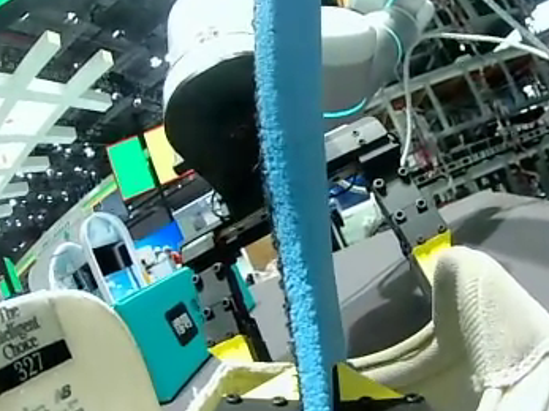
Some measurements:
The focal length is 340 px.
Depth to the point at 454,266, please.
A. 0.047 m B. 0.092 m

B

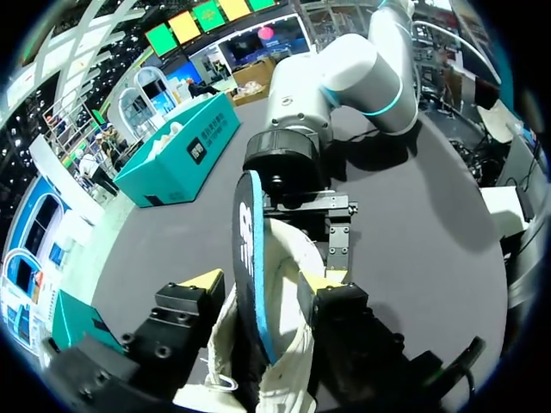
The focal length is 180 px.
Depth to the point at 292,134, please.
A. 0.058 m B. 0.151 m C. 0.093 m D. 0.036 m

B

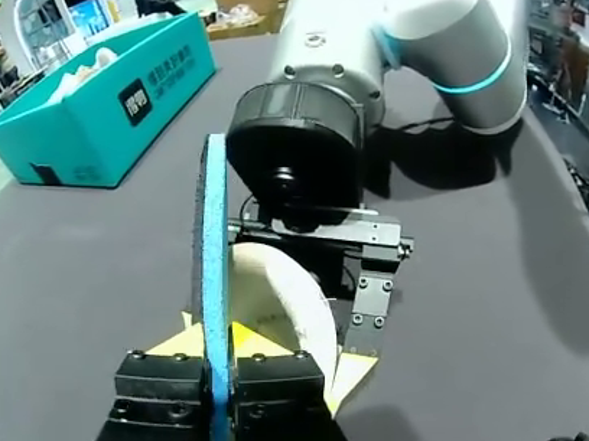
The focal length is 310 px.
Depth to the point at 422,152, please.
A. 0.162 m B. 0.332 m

B

